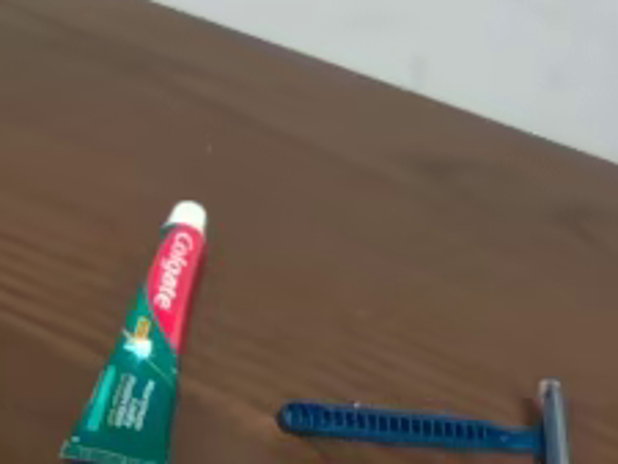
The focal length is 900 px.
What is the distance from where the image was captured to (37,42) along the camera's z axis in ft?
1.786

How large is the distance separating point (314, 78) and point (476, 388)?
0.284m

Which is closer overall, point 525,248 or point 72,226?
point 72,226

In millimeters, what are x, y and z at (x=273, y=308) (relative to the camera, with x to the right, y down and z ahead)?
(-15, 33, 392)

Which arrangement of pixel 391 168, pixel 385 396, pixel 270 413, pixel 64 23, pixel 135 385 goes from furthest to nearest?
pixel 64 23, pixel 391 168, pixel 385 396, pixel 270 413, pixel 135 385

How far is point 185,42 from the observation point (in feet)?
1.961

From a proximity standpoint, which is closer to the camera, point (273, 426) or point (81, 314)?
point (273, 426)

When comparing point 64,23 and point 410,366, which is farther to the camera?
point 64,23

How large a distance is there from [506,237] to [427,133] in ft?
0.366

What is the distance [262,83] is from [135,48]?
0.084 meters

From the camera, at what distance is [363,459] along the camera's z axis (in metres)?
0.332

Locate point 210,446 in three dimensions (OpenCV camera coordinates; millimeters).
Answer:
(-35, 76, 320)

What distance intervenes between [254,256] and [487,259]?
12.8 cm

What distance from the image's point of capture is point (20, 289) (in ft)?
1.187

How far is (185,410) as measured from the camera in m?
0.331

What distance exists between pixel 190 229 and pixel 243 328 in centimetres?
5.0

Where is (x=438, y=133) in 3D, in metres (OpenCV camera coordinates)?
(0.084, -0.065, 0.577)

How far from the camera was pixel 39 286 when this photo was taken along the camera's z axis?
0.366 meters

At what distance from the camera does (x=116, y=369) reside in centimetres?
31.8

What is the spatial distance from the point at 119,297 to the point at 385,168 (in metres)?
0.204

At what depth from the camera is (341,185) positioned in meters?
0.494

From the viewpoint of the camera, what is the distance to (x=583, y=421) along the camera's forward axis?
0.381m

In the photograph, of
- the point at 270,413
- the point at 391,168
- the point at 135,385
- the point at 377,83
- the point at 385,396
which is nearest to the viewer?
the point at 135,385
